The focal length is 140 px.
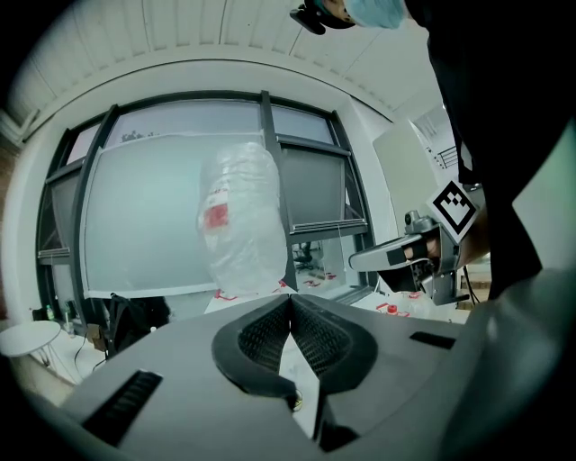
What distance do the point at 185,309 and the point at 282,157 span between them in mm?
1495

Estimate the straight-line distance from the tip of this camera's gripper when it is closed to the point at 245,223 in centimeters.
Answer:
25.9

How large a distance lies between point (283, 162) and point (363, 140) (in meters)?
0.949

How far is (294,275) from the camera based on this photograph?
928 mm

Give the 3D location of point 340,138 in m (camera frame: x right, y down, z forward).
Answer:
(0.688, -1.171, 1.491)

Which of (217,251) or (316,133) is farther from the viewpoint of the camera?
(316,133)

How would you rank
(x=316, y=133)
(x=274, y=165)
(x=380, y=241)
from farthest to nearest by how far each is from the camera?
(x=316, y=133) → (x=380, y=241) → (x=274, y=165)

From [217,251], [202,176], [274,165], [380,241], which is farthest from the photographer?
[380,241]

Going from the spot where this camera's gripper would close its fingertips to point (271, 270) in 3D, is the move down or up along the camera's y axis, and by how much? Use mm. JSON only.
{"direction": "down", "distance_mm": 54}

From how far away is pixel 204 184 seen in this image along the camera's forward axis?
1.205ft

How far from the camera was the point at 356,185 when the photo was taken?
1352 millimetres

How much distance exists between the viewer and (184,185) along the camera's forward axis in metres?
0.863

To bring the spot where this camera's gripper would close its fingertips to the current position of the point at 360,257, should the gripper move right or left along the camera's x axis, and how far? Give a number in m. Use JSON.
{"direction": "right", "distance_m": 0.101}

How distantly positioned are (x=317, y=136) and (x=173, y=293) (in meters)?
2.107

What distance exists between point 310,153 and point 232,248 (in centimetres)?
133.2

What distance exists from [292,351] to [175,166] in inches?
53.52

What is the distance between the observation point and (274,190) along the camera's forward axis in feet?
1.427

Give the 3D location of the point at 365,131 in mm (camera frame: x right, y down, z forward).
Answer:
(855, -1058, 1168)

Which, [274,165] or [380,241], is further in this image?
[380,241]

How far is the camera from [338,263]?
1.717 meters

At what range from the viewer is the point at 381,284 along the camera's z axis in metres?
1.196

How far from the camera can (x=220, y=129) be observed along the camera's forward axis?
3.322ft

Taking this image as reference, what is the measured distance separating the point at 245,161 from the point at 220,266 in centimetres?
29.4

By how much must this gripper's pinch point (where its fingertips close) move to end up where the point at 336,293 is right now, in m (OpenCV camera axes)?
(0.543, 0.667, 1.286)

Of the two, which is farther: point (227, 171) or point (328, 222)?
point (328, 222)

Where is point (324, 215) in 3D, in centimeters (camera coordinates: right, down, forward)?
(36.4, -13.2, 129.1)

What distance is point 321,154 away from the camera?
133.6cm
